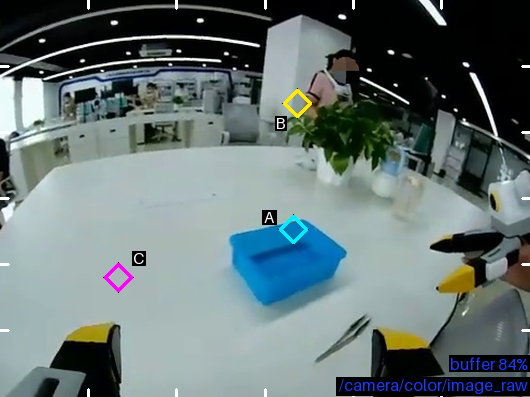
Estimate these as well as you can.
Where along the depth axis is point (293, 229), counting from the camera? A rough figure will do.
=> 0.44 m
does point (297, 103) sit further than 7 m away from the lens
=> nope
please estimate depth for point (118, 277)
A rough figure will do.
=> 0.30 m
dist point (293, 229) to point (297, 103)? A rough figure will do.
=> 2.74 m
